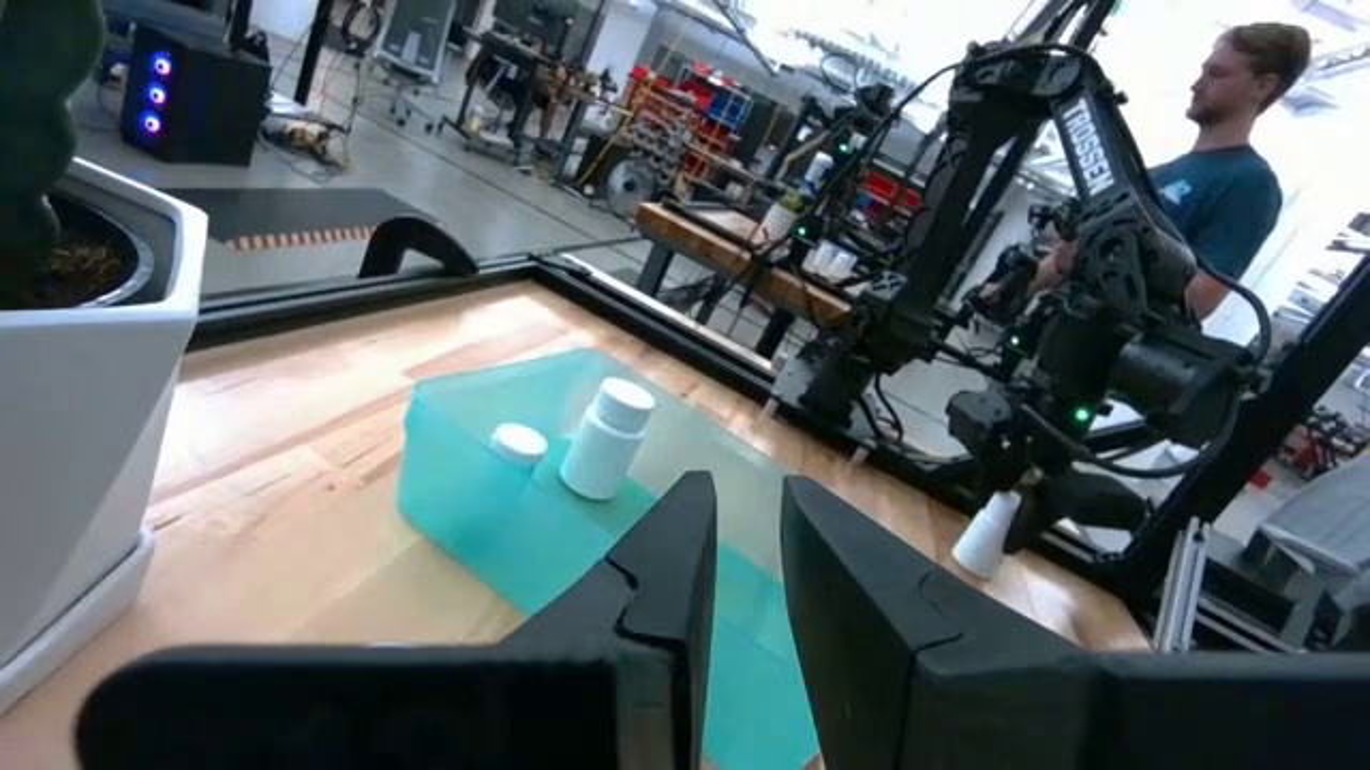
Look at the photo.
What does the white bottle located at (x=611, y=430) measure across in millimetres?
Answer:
about 39 mm
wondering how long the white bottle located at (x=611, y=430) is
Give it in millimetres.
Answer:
about 79 mm
